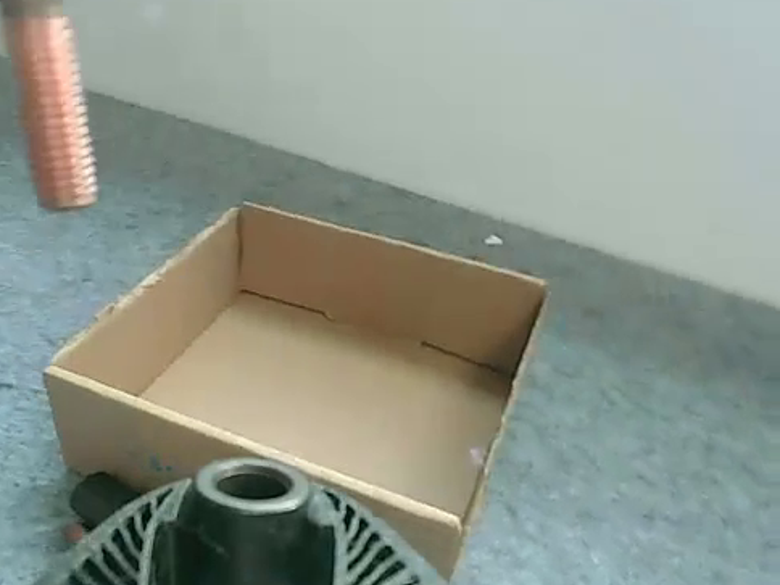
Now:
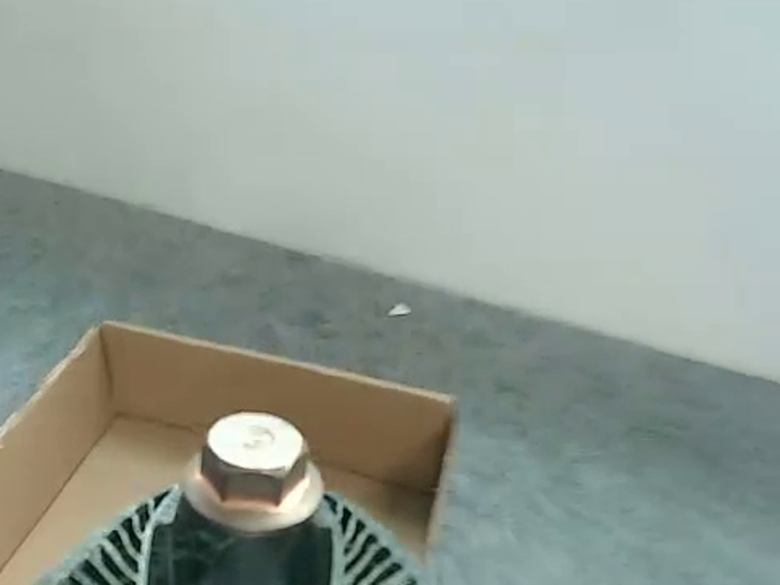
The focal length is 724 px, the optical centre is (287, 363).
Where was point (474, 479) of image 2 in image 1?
[553, 371]
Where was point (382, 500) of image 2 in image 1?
[468, 377]
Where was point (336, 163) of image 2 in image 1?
[449, 105]
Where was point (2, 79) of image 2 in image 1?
[153, 19]
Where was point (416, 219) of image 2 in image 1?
[518, 161]
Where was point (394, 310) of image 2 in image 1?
[487, 240]
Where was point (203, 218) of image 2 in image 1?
[318, 155]
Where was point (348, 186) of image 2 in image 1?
[459, 126]
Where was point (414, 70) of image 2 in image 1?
[534, 18]
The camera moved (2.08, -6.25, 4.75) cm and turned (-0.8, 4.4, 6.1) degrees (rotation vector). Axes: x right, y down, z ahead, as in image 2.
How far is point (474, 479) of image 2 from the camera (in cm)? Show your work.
In image 1: (553, 371)
Lens distortion: small
With the camera's turn undone = (553, 371) rotated by (0.8, -4.4, -6.1) degrees = (490, 336)
Disparity in y = 336 - 479 = -143 px
Pixels from centre = 336 - 363 = -27 px
Depth = (focal length * move down - pixels from centre * move ahead) / disparity = (724 * (-6.25) - (-27) * 4.75) / (-143) = (-4525 - (-128.25)) / (-143) = -4396.75 / (-143) = 30.7 cm
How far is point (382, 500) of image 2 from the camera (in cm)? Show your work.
In image 1: (468, 377)
Lens distortion: small
With the camera's turn undone = (468, 377) rotated by (0.8, -4.4, -6.1) degrees = (410, 351)
Disparity in y = 351 - 500 = -149 px
Pixels from centre = 351 - 363 = -12 px
Depth = (focal length * move down - pixels from centre * move ahead) / disparity = (724 * (-6.25) - (-12) * 4.75) / (-149) = (-4525 - (-57)) / (-149) = -4468 / (-149) = 30.0 cm
